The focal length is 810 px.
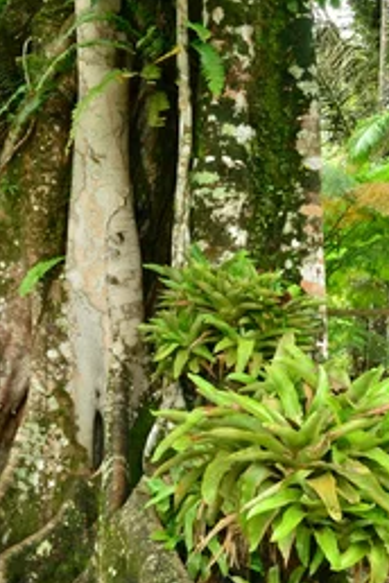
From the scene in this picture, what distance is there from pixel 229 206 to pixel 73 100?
1400 mm

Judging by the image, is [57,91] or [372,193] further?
[372,193]

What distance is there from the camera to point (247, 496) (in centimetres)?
253

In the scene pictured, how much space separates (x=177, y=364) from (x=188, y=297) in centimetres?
30

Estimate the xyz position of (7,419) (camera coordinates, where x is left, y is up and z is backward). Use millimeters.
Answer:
(1034, -709, -4391)

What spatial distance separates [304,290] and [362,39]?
1769 cm

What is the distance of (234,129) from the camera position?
4026mm

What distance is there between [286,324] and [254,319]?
0.14 m

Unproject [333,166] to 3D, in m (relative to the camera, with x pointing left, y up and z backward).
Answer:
(-1.64, 1.47, -10.08)

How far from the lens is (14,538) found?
3.92 m

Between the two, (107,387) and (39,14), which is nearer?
(107,387)

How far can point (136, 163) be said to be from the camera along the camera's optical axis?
14.7 ft

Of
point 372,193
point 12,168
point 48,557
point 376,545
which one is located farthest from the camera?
point 372,193

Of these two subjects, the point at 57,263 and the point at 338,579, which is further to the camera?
the point at 57,263

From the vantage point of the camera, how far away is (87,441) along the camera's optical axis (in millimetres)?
4231

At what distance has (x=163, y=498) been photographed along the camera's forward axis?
3.02 metres

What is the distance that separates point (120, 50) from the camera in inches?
179

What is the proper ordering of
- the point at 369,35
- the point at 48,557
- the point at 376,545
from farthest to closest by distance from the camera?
the point at 369,35, the point at 48,557, the point at 376,545

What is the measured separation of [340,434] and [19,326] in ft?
8.05

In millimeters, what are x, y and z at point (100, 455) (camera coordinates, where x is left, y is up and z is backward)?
(496, -869, -4205)

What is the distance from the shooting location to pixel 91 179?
4.38 meters

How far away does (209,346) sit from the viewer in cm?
345

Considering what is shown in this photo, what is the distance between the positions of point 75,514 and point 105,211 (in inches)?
62.6
